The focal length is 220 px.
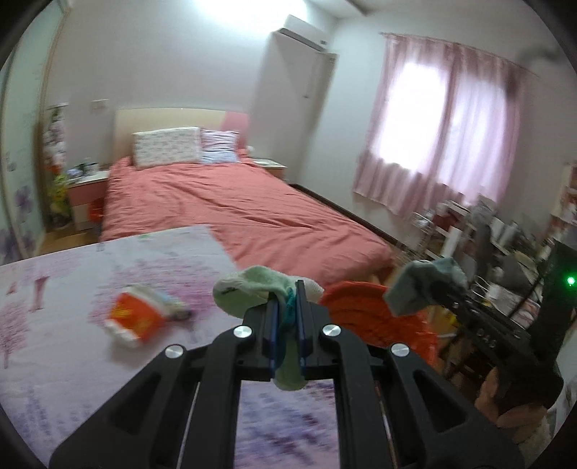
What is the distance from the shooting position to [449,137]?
1575mm

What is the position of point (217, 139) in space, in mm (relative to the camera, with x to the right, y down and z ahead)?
(-696, -979, 2021)

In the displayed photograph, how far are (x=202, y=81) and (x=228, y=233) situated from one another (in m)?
1.78

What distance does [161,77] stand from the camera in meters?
1.42

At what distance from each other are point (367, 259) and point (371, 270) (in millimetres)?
76

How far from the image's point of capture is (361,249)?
3.688ft

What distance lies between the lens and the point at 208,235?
0.50m

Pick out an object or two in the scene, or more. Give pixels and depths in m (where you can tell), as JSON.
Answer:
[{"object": "cluttered desk", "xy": [505, 245]}, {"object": "grey sock", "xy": [426, 285], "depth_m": 0.179}, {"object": "basket", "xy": [368, 318], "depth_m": 0.479}, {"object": "nightstand", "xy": [87, 195]}, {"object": "floral sheet", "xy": [72, 361]}, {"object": "pale green sock", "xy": [260, 289], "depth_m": 0.112}]

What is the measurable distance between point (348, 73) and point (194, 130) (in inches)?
82.52

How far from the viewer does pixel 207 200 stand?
1.29 meters

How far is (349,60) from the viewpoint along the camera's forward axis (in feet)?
7.18

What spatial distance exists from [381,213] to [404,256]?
59.9 cm

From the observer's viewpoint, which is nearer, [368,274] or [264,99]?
[368,274]

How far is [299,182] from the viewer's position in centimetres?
329.7

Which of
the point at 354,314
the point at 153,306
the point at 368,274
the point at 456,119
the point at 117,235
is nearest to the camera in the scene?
the point at 153,306

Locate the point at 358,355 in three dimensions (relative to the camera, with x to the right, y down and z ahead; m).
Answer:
(0.024, 0.040, 0.064)

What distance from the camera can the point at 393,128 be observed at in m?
2.03

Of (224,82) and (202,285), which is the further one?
(224,82)
